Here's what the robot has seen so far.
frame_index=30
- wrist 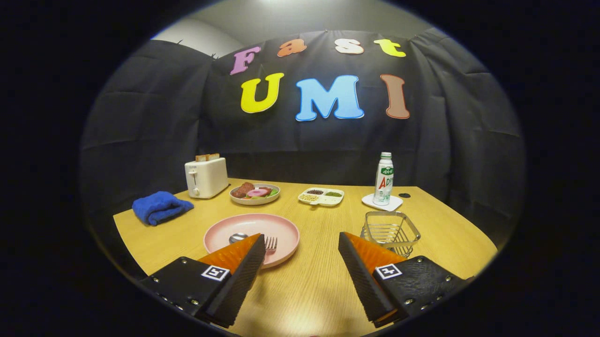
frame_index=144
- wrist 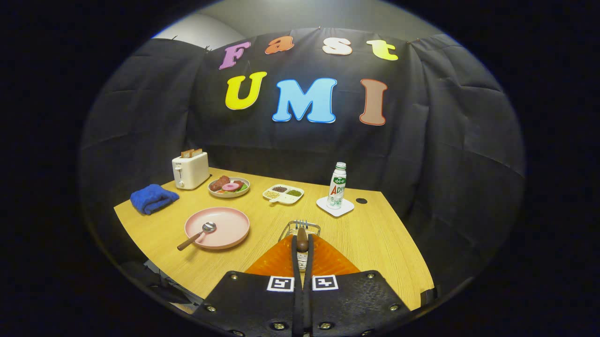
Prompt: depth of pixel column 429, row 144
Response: 22.1 inches

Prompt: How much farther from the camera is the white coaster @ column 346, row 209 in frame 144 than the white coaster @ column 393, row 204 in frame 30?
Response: 4.2 inches

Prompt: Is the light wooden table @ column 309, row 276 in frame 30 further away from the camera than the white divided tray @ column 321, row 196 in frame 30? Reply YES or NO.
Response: NO

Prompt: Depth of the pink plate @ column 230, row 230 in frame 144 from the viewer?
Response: 15.4 inches

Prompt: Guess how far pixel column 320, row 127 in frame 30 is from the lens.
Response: 28.5 inches

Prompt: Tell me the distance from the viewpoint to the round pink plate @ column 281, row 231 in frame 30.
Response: 13.3 inches

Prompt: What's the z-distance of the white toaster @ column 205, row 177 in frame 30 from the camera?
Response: 20.3 inches

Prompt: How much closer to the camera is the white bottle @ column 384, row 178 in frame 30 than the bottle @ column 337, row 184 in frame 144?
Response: 3.4 inches

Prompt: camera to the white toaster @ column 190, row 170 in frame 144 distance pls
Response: 22.4 inches

